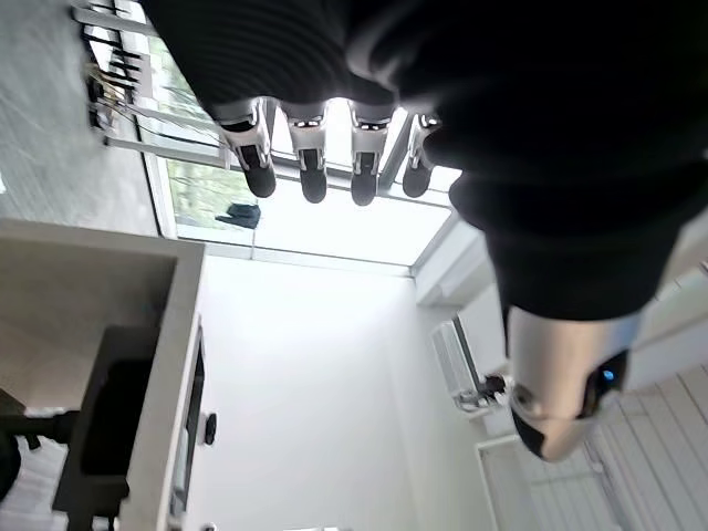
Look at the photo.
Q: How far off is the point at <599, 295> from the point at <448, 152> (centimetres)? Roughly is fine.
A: Just about 10 centimetres.
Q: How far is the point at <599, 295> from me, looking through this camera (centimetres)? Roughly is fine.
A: I'd say 12 centimetres.
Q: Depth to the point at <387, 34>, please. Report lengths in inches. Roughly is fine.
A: Depth: 2 inches.
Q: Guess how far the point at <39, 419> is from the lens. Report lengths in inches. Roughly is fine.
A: 27 inches or so.
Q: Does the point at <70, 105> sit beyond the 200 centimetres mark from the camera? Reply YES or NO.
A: NO
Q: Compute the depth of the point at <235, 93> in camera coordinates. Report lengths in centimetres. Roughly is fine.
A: Its depth is about 7 centimetres.
